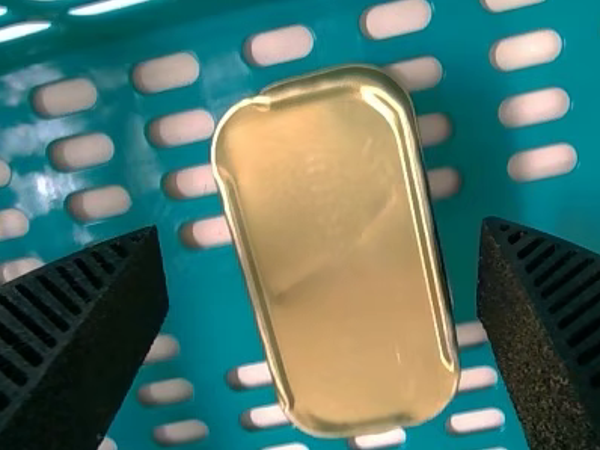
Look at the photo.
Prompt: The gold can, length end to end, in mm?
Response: 96 mm

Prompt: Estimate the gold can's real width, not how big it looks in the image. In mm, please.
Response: 50 mm

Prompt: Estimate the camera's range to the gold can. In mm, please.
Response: 143 mm

